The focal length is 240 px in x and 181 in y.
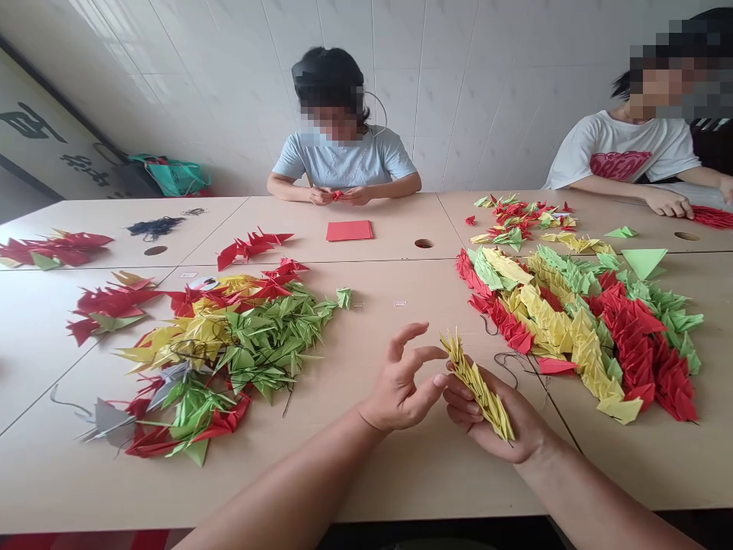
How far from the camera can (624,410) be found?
0.277 m

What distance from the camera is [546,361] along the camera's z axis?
0.345m

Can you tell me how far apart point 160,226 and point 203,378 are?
0.692 meters

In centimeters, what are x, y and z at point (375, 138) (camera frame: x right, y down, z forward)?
(3.4, -64.0, 85.4)

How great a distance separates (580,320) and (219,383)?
1.873 feet

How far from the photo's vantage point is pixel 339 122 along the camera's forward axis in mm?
731

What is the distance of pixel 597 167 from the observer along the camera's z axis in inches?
34.26

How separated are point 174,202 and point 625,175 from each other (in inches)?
70.78

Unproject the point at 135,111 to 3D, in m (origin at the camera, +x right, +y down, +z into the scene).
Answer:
(-1.471, -1.382, 1.665)

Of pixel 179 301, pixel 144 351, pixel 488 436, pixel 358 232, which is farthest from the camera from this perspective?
pixel 358 232

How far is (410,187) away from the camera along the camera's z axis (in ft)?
2.900

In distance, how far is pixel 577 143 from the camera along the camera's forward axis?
82.3cm

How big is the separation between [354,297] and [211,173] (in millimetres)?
1982

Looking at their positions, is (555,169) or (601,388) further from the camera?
(555,169)

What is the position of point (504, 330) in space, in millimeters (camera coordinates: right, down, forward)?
(235, 124, 388)

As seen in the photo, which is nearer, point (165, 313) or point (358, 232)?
point (165, 313)

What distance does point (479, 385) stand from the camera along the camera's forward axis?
23.6 cm

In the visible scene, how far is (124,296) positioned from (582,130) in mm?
1490

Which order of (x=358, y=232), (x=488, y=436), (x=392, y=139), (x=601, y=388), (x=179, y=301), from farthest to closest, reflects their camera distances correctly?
(x=392, y=139), (x=358, y=232), (x=179, y=301), (x=601, y=388), (x=488, y=436)

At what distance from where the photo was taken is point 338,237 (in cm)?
68.3

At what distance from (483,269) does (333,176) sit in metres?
0.762

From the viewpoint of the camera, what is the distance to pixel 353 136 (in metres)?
0.757

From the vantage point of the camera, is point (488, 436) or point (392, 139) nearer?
point (488, 436)
